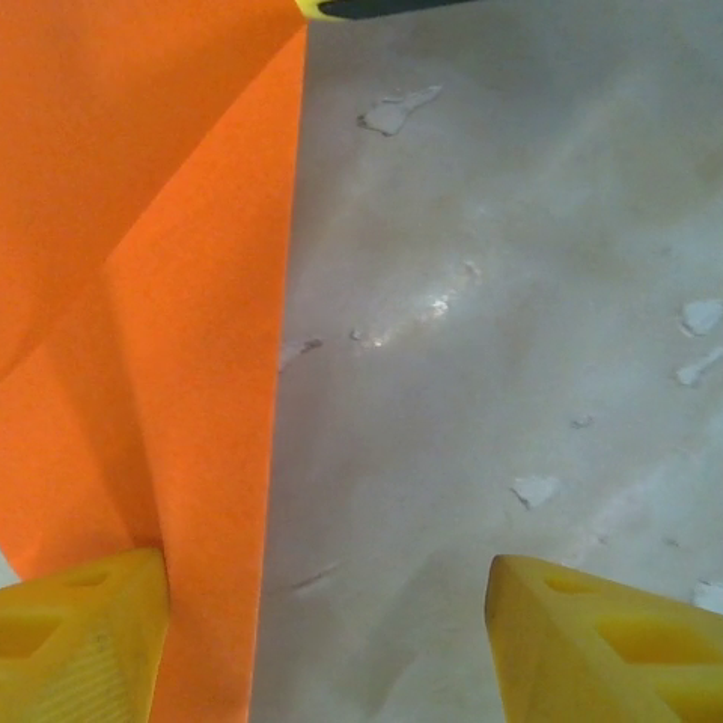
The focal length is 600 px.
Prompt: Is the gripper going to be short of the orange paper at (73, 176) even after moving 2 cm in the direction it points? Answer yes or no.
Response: Yes.

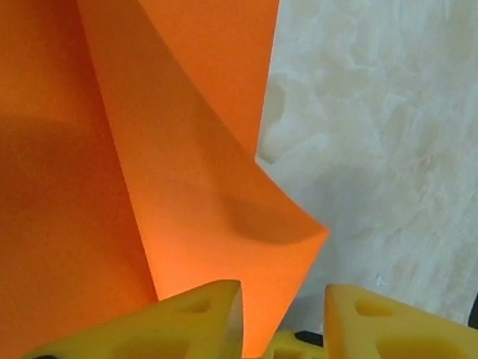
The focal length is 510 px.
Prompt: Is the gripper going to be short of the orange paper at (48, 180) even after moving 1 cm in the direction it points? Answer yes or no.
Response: Yes.

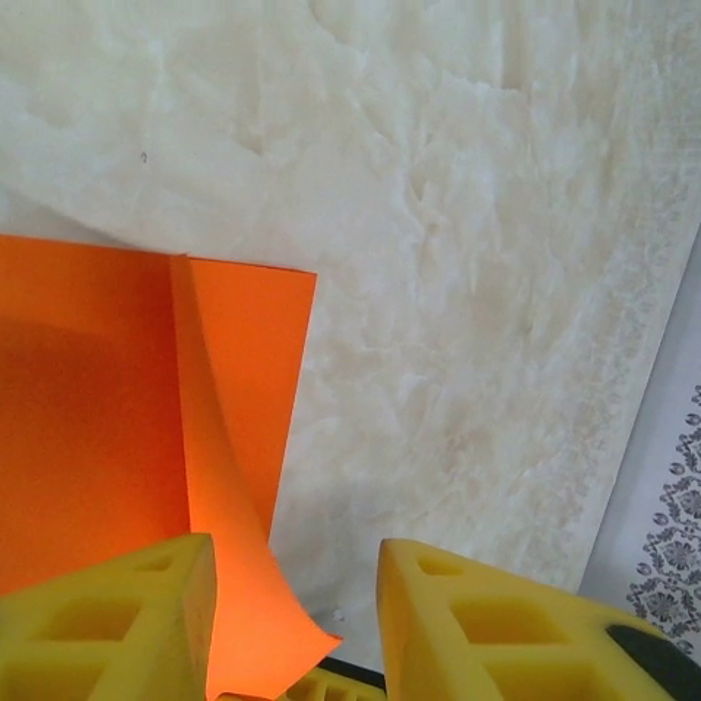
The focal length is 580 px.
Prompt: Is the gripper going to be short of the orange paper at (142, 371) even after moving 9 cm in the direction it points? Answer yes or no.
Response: No.

